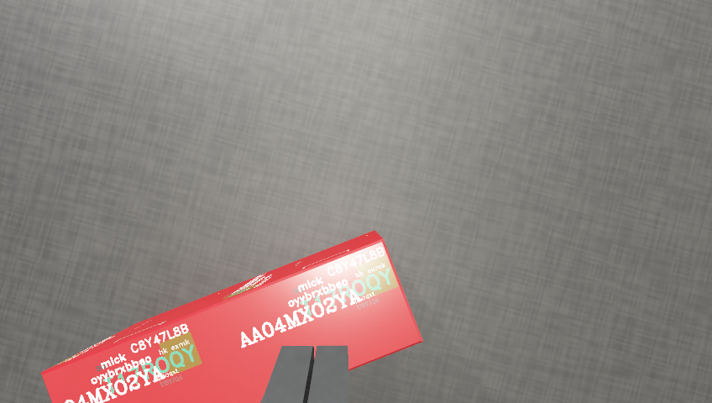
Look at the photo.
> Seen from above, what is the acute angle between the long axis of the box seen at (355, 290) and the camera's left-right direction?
About 21 degrees.
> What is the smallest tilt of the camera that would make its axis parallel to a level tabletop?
About 89 degrees.
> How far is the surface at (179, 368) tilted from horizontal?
About 0 degrees.
